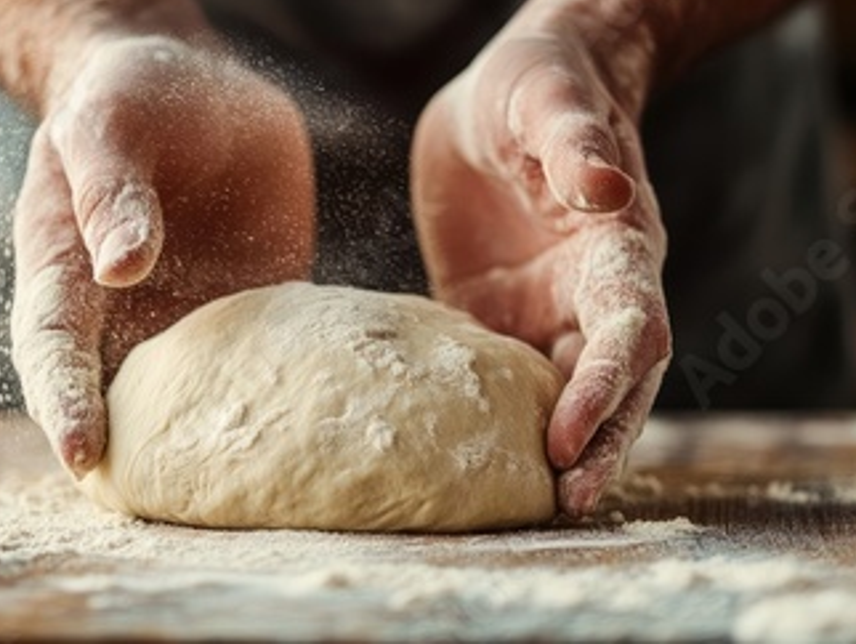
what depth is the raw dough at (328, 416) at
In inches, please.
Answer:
39.0 in
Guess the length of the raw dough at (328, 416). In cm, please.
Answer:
18.0 cm
